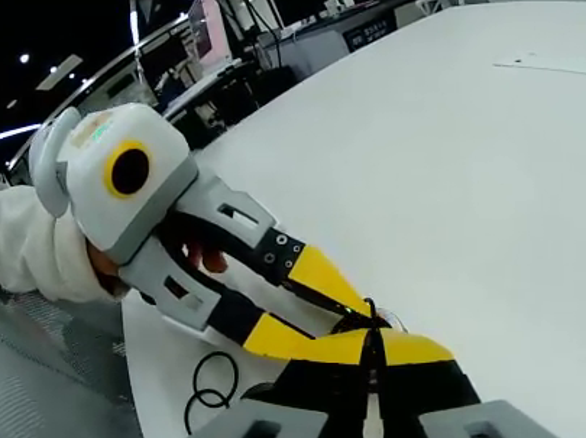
What's the camera depth reading for the point at [135, 73]?
Answer:
About 177.7in from the camera.
Given 3.4in, is the point at [541, 223] nearer the camera than that?
Answer:
no
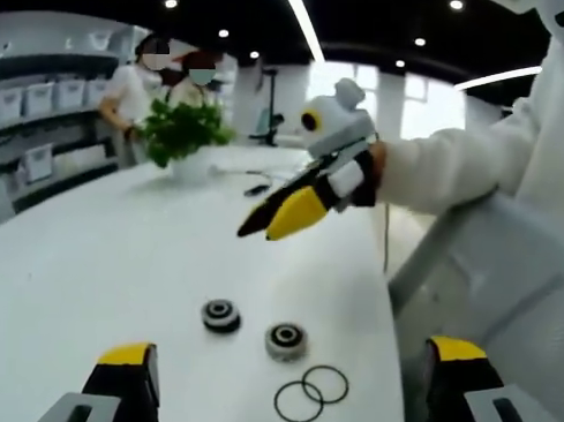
What's the camera depth reading for the point at [190, 190]?
Answer:
About 28.8in from the camera.
Given 300in, is the point at [457, 90] nearer the camera than that?
Answer:
yes
